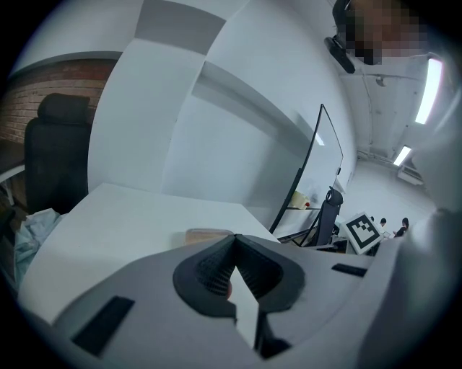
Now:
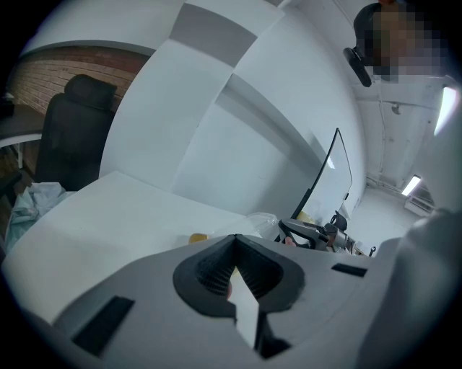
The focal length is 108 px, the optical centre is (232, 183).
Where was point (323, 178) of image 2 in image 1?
[312, 156]
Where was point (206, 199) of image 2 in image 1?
[199, 194]
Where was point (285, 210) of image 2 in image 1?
[279, 193]
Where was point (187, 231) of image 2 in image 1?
[181, 228]
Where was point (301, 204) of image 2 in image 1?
[294, 184]
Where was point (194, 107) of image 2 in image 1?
[169, 102]
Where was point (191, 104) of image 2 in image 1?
[166, 100]
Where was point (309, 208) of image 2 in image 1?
[302, 187]
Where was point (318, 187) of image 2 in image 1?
[309, 165]
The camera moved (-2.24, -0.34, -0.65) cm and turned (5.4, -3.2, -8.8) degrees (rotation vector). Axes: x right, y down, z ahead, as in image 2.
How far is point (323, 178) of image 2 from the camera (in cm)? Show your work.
Same point in image 1: (312, 156)
Lens distortion: too large to triangulate
Estimated depth ≈ 69.4 cm
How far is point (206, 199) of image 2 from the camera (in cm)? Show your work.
Same point in image 1: (199, 194)
Lens distortion: small
Corrected for the turn = (199, 194) rotated by (-5.4, 3.2, 8.8) degrees = (203, 199)
Parallax in x = 203 - 206 = -3 px, too small to triangulate
Estimated depth ≈ 78.4 cm
